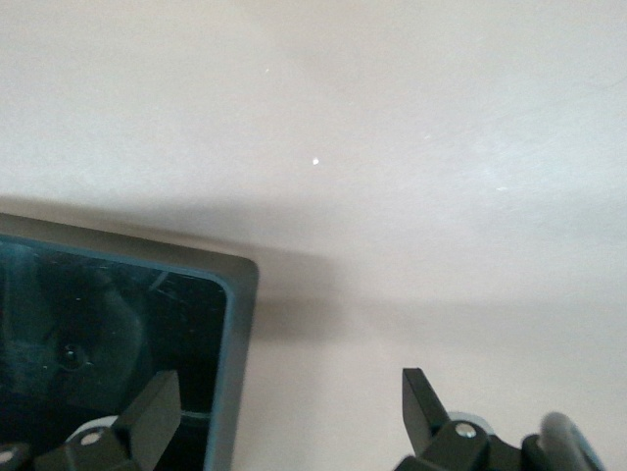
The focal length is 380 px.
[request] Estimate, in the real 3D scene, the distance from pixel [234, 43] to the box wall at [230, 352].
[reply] 22.1 centimetres
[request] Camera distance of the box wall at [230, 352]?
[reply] 22.4 centimetres
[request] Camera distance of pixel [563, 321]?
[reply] 28.1 centimetres
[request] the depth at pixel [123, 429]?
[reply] 11.3 centimetres
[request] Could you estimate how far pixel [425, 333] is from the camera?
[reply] 29.2 centimetres
